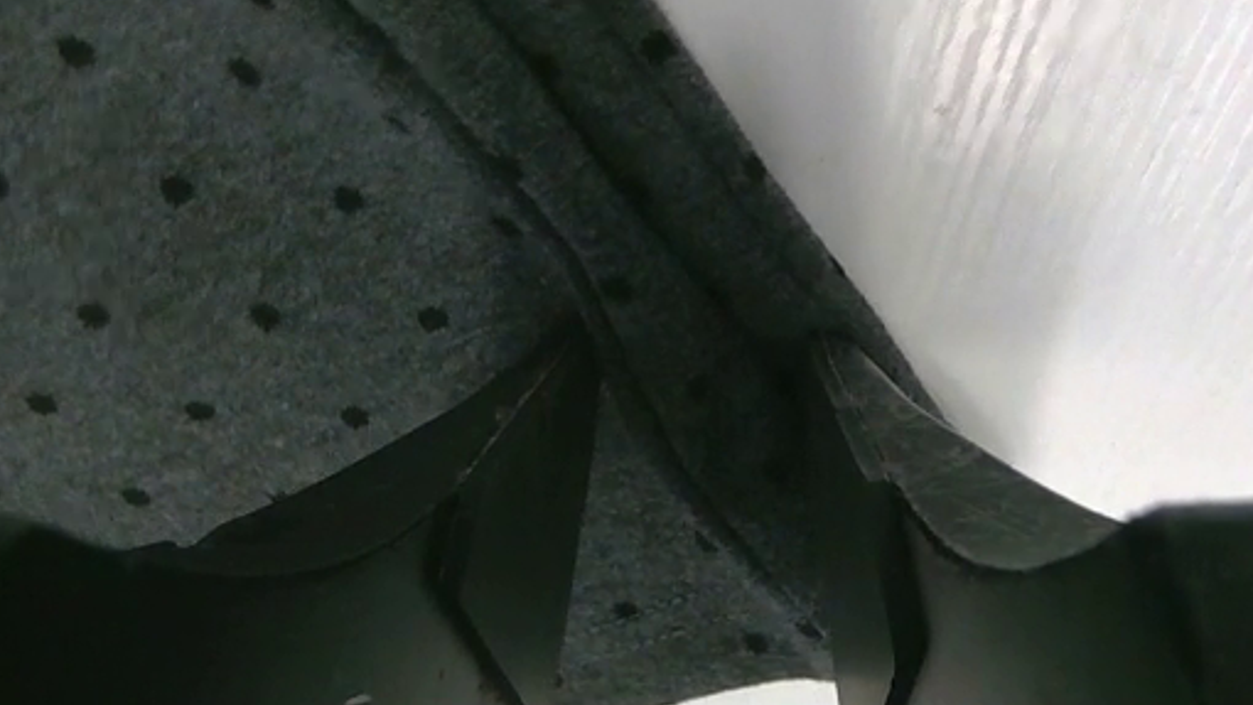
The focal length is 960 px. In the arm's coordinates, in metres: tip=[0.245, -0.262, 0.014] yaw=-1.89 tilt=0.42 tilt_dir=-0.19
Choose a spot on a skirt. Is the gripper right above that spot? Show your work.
Skirt: at (237, 79)
Going straight down, the gripper lands at: (696, 344)
Error right in the picture ~ -0.059 m
Error up in the picture ~ 0.044 m
Picture right, in the arm's axes = (cos(yaw), sin(yaw)) = (cos(-1.89), sin(-1.89)) = (-0.314, -0.949)
Picture up, in the arm's axes = (-sin(yaw), cos(yaw)) = (0.949, -0.314)
Move = error right * picture right + error up * picture up = -0.059 * (-0.314, -0.949) + 0.044 * (0.949, -0.314) = (0.060, 0.042) m
Target = tip + move = (0.245, -0.262) + (0.060, 0.042) = (0.305, -0.220) m
Distance to move = sqrt(0.060**2 + 0.042**2) = 0.073 m
Lined up (within 0.02 m)? 0.073 >= 0.02, so no
